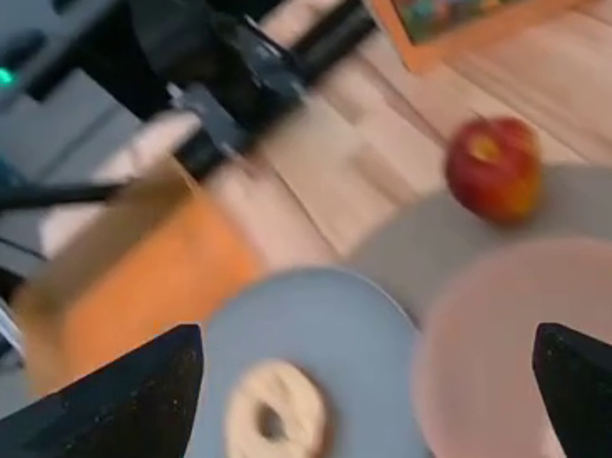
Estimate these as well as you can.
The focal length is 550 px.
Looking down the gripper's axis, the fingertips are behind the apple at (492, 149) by 29 cm.
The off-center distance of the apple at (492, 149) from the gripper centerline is 11 cm right.
